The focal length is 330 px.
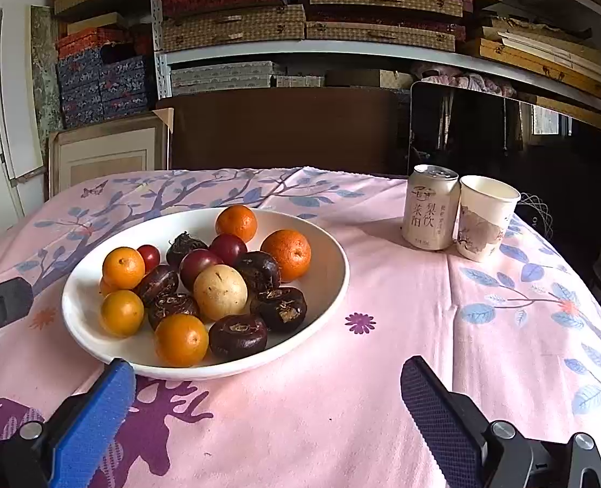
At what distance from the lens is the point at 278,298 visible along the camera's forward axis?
243mm

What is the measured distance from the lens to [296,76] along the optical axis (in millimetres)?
1124

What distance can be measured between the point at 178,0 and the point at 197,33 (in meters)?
0.156

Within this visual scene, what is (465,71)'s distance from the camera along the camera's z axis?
1027 mm

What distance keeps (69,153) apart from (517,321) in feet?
5.135

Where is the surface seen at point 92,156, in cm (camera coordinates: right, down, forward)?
(-85.0, -38.1, 115.7)

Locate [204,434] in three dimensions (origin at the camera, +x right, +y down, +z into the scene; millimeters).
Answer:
(-56, 115, 172)

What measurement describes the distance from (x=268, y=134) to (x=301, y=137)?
0.119 m

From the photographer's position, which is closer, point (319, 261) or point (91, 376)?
point (91, 376)

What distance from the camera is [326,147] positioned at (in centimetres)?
113.3

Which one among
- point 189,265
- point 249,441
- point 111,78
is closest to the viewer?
point 249,441

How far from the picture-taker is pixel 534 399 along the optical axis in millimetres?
178

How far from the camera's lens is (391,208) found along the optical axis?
0.478 m

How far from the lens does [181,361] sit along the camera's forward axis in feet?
0.640

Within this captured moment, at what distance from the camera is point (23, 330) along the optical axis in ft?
0.761

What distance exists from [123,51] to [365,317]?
1637 millimetres

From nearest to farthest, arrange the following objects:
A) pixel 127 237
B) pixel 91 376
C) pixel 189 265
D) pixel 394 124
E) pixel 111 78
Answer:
pixel 91 376 → pixel 189 265 → pixel 127 237 → pixel 394 124 → pixel 111 78

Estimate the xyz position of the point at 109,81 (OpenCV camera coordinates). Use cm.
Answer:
(-81.1, -73.3, 116.4)

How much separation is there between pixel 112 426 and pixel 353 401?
0.523 ft

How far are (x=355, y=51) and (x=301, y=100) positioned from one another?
26.7 centimetres

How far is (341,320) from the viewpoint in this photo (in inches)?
10.64

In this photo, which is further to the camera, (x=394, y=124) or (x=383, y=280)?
(x=394, y=124)

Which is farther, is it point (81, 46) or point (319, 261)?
point (81, 46)
